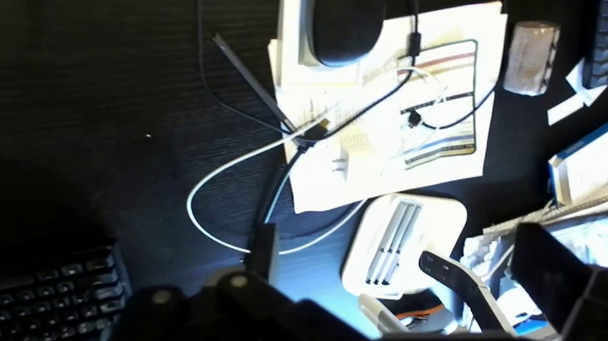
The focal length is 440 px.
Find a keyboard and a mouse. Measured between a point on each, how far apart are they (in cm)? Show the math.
Keyboard: pixel (28, 312), depth ~ 48.0 cm
Mouse: pixel (342, 5), depth ~ 43.4 cm
Gap in the image plane ~ 46.8 cm
Depth gap = 48.0 - 43.4 = 4.6 cm
Straight-line distance = sqrt(gap in the image plane**2 + depth gap**2) = sqrt(46.8**2 + 4.6**2) = 47.0 cm
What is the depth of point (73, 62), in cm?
40.2
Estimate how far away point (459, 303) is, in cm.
79.1
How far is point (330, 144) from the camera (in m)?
0.537
